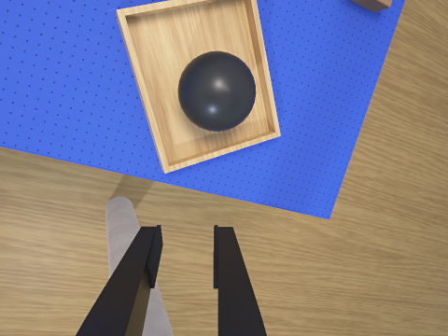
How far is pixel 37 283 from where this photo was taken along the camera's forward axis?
1051 millimetres

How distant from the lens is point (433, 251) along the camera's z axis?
1.714m

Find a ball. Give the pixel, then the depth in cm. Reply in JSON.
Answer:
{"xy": [217, 91], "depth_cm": 24.8}

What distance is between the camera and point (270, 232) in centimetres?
133.2

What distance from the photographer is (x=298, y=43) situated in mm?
338

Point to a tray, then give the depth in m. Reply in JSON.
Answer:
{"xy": [165, 57], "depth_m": 0.292}

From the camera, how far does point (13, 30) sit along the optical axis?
9.88 inches

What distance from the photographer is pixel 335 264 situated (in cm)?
149.2

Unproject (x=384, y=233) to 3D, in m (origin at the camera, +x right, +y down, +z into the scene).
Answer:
(0.759, 0.310, 1.563)

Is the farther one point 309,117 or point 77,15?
point 309,117

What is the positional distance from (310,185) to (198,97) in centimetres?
19.1

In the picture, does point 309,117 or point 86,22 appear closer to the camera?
point 86,22

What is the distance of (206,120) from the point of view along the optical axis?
26.3 centimetres

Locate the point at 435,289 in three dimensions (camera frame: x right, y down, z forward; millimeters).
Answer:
(1135, 654, 1784)

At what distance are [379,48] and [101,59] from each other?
300 millimetres

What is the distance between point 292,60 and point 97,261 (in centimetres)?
101.1

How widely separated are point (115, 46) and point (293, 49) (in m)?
0.175

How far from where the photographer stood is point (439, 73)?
147.8 cm

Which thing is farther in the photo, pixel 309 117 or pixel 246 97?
pixel 309 117
